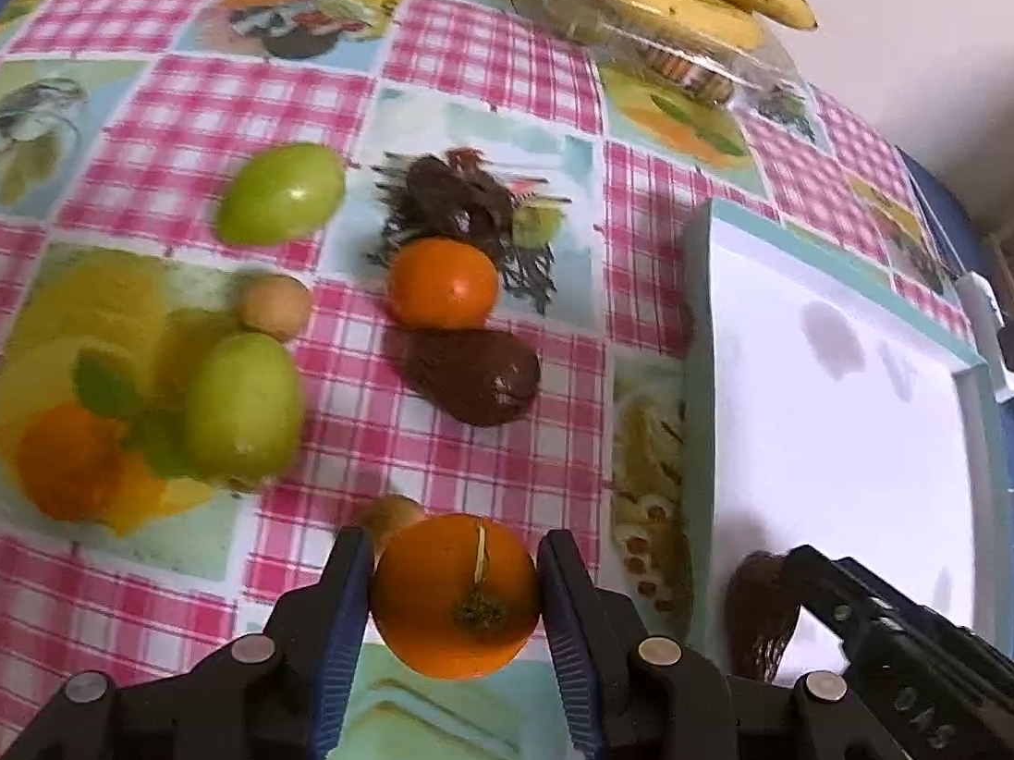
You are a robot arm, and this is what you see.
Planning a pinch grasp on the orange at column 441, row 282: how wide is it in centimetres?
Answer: 3.8 centimetres
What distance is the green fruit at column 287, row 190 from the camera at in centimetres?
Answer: 18.8 centimetres
